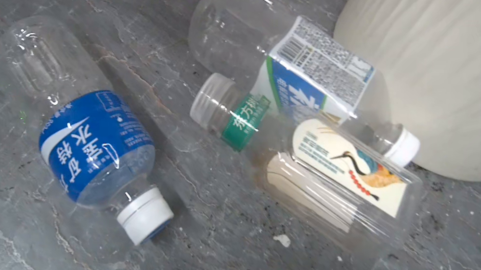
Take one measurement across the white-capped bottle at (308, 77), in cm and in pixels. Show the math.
Real span ≈ 19.6 cm
Edges: (198, 3), (417, 150)
Apparent span = √((417 - 198)² + (150 - 3)²) = 264 px
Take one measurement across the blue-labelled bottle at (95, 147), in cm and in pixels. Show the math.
Real span ≈ 16.1 cm
Edges: (8, 30), (158, 232)
Apparent span = √((158 - 8)² + (232 - 30)²) = 252 px
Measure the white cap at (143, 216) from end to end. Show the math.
Real span ≈ 2.9 cm
Edges: (125, 230), (166, 201)
Apparent span = √((166 - 125)² + (230 - 201)²) = 50 px
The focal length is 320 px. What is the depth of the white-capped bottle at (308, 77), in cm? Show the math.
Distance from the camera = focal length × real span / apparent span = 320 × 19.6 / 264 = 23.8 cm
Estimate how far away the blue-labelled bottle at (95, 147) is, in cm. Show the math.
Distance from the camera = focal length × real span / apparent span = 320 × 16.1 / 252 = 20.4 cm
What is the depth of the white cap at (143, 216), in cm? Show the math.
Distance from the camera = focal length × real span / apparent span = 320 × 2.9 / 50 = 18.6 cm
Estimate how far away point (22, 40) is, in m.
0.215
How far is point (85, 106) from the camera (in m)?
0.199
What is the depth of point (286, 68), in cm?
23.5
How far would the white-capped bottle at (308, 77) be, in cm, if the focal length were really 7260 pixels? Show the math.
Distance from the camera = focal length × real span / apparent span = 7260 × 19.6 / 264 = 539.0 cm
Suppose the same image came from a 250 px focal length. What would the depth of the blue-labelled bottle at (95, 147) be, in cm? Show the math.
Distance from the camera = focal length × real span / apparent span = 250 × 16.1 / 252 = 16.0 cm
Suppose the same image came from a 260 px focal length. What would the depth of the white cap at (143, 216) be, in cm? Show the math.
Distance from the camera = focal length × real span / apparent span = 260 × 2.9 / 50 = 15.1 cm
